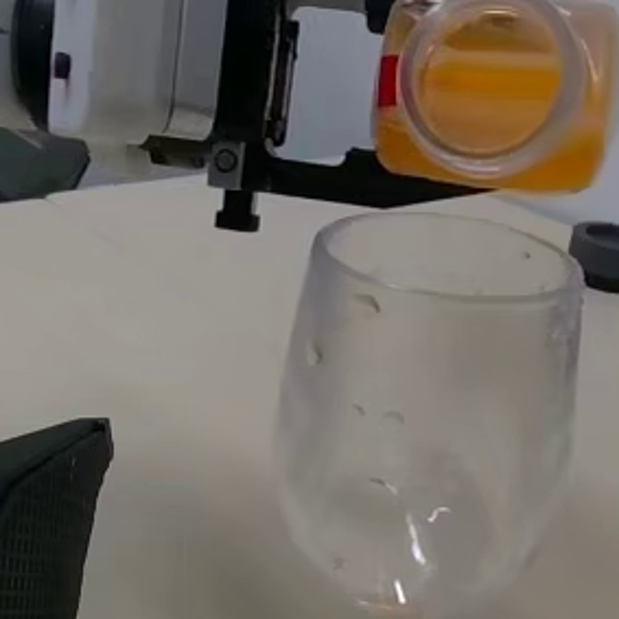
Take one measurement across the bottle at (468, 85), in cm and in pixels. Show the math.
Actual size ≈ 5.5 cm
Edges: (379, 78), (617, 97)
Apparent size = √((617 − 379)² + (97 − 78)²) = 239 px
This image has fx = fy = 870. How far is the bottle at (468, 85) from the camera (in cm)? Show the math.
Depth = focal length × actual size ÷ apparent size = 870 × 5.5 ÷ 239 = 20.0 cm
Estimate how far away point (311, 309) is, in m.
0.18
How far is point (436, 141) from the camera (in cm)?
19.9
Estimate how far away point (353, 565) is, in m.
0.20
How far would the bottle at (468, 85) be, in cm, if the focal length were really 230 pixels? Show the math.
Depth = focal length × actual size ÷ apparent size = 230 × 5.5 ÷ 239 = 5.3 cm
